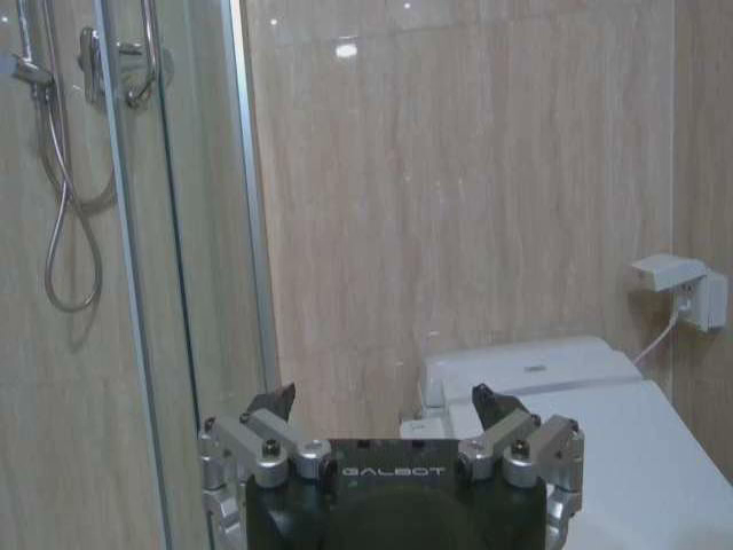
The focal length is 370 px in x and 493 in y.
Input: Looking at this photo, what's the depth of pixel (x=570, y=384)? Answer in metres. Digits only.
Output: 0.671
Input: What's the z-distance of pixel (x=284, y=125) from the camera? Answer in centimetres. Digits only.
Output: 94.6
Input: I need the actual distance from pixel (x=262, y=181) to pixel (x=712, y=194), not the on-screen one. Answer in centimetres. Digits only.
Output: 108.0
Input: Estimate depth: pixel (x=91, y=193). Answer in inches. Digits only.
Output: 38.4
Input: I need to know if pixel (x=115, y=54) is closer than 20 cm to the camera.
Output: No
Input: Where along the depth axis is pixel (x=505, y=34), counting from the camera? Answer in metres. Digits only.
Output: 0.938
